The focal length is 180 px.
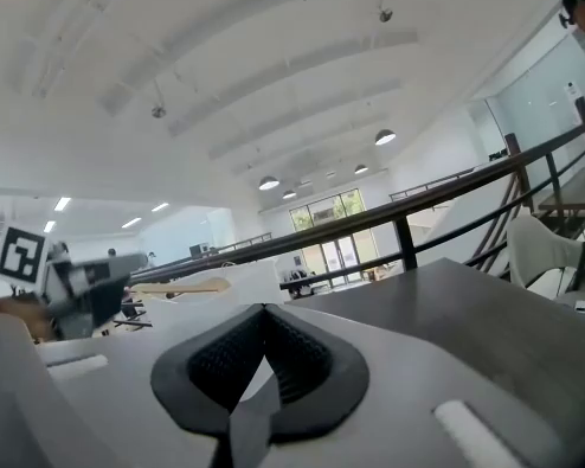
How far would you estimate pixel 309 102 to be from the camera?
11.695ft

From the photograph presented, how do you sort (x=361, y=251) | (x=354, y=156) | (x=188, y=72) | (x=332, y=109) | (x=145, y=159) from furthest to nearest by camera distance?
(x=361, y=251)
(x=354, y=156)
(x=332, y=109)
(x=145, y=159)
(x=188, y=72)

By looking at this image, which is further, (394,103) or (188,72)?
(394,103)

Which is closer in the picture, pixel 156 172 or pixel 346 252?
pixel 156 172

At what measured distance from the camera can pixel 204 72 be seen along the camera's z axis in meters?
1.99

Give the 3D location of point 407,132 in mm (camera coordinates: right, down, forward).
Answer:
(3884, -3178, 4909)

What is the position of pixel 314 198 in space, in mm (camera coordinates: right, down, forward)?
(873, -1372, 6932)

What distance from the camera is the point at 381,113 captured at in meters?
4.53

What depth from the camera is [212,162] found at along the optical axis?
15.230 ft

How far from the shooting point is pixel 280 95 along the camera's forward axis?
3094 millimetres

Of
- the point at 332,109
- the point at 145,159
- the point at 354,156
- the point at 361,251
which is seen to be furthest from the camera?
the point at 361,251

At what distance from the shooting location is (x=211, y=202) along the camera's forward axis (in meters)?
4.38

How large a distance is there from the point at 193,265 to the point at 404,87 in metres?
6.00

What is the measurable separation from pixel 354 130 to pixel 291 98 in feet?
8.57

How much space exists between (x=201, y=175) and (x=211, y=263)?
4055 millimetres

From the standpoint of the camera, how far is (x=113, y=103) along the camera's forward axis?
148.0 cm

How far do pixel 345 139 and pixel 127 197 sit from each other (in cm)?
605.0

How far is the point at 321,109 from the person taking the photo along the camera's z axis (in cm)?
378.7

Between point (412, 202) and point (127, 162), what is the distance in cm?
351.8

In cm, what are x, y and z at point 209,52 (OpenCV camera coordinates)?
(-114.4, -266.8, 168.1)

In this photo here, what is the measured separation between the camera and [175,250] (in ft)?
16.01

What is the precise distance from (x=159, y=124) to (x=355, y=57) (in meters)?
4.14

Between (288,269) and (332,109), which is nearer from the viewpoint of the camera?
(332,109)
